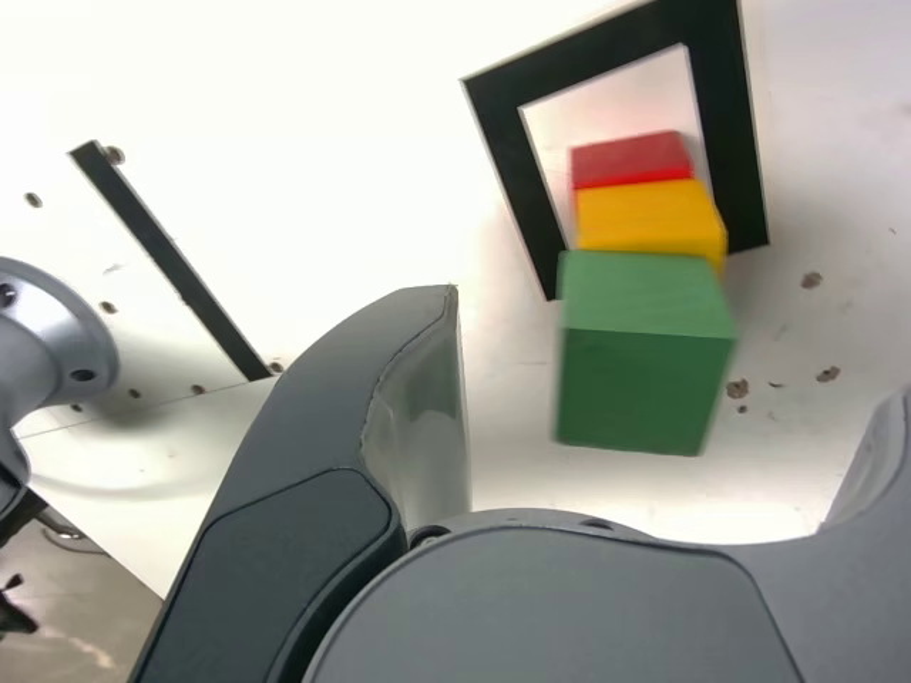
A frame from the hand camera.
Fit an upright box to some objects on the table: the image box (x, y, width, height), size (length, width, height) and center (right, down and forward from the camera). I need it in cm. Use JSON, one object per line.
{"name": "red cube", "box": [571, 131, 122, 60], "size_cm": [4.0, 0.6, 3.9], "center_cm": [6.2, -6.8, 20.2]}

